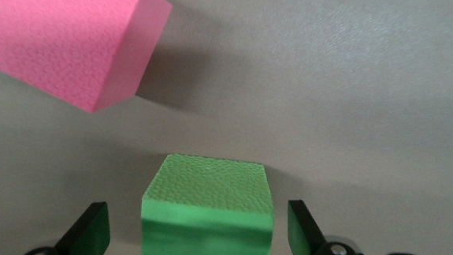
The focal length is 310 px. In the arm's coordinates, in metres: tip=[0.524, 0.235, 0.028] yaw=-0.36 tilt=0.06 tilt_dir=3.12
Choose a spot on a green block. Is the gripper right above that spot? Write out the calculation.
Green block: at (206, 220)
Where the gripper would land: (199, 205)
Error right in the image ~ 0.007 m
Error up in the image ~ 0.010 m (measured in the arm's xy plane; from this camera angle, the point appears below the landing spot)
Image right, in the arm's axes = (cos(yaw), sin(yaw)) = (cos(-0.36), sin(-0.36)) = (0.936, -0.352)
Image up, in the arm's axes = (-sin(yaw), cos(yaw)) = (0.352, 0.936)
Move = error right * image right + error up * image up = 0.007 * (0.936, -0.352) + 0.010 * (0.352, 0.936) = (0.010, 0.007) m
Target = tip + move = (0.524, 0.235) + (0.010, 0.007) = (0.534, 0.242) m
Length of the move = sqrt(0.010**2 + 0.007**2) = 0.012 m
Lined up (within 0.02 m)? 0.012 < 0.02, so yes
